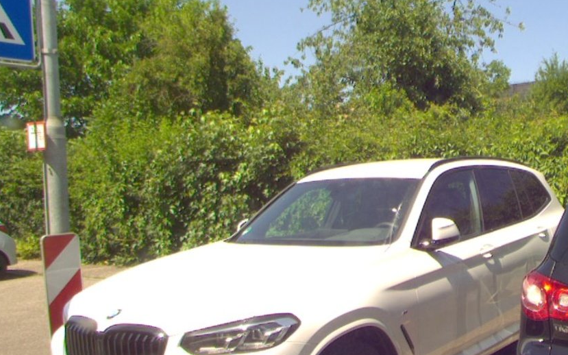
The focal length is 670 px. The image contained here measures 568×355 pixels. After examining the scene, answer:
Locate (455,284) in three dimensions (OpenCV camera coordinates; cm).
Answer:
(111, 66, 420)

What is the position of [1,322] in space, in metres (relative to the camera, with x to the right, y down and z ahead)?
(-3.28, 1.70, 8.85)

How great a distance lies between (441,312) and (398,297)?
1.52 feet

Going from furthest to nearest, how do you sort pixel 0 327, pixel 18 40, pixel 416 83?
pixel 416 83 > pixel 0 327 > pixel 18 40

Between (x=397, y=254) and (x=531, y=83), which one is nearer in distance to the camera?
(x=397, y=254)

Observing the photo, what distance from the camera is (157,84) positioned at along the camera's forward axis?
17275 millimetres

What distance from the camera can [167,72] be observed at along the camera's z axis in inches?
691

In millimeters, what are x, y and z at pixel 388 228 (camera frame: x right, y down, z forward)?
(734, 339, 4622)

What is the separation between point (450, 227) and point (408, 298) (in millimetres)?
579

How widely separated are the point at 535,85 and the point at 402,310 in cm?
2607

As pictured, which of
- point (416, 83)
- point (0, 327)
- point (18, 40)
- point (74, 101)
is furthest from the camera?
point (74, 101)

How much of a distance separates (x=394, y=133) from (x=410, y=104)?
12.6 feet

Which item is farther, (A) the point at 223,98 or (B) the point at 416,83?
(A) the point at 223,98

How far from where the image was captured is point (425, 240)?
4216mm

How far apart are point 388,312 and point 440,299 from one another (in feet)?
1.86

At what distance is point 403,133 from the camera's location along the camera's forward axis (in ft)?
32.9

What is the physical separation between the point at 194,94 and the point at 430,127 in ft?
24.9

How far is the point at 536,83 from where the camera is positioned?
27512mm

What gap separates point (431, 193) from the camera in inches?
173

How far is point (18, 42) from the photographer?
5369mm

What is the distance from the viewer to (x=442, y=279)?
13.6 feet

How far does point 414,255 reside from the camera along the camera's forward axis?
4.06 meters

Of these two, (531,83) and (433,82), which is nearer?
(433,82)
